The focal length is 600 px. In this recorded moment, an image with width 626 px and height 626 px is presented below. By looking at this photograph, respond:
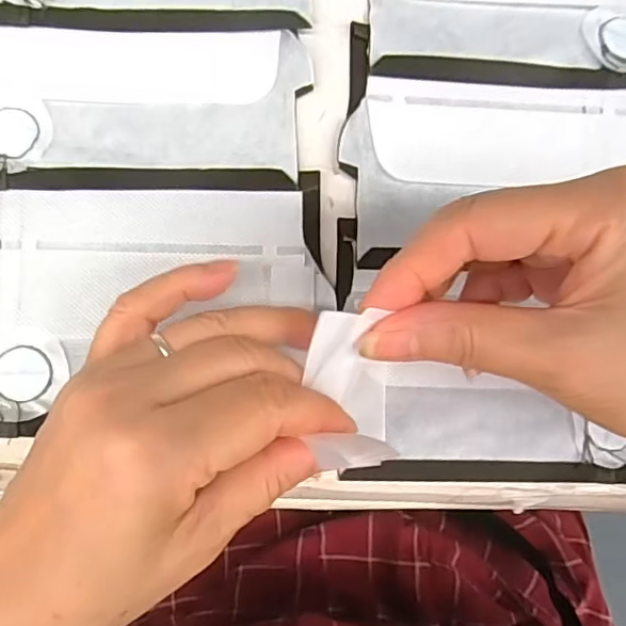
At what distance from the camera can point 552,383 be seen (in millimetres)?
185

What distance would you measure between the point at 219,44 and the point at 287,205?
0.077 meters

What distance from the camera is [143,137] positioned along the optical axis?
0.809ft

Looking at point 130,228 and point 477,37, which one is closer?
point 130,228

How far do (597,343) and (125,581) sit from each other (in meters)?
0.151

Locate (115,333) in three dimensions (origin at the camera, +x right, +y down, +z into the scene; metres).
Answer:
(-0.067, 0.007, 0.195)

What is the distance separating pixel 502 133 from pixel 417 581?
0.283 metres

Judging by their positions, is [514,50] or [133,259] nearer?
[133,259]

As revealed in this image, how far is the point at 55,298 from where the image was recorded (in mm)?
230

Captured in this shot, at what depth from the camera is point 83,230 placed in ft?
0.774

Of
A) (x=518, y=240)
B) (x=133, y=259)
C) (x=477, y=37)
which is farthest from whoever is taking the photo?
(x=477, y=37)

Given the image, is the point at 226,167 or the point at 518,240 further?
the point at 226,167

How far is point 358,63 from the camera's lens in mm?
269

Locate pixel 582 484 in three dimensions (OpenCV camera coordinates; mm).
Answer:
(112, 73, 261)

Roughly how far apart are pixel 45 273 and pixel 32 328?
0.075 feet

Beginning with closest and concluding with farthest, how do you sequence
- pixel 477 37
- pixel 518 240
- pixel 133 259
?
pixel 518 240, pixel 133 259, pixel 477 37

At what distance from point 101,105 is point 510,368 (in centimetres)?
19.0

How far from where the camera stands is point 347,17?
0.886 feet

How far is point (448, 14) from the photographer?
0.277m

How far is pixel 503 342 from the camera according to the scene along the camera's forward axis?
0.187 m

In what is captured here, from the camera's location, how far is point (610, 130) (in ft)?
0.945

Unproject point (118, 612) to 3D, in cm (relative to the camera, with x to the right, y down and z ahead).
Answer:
(-5.8, 8.8, 16.7)

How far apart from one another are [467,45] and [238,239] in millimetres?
134
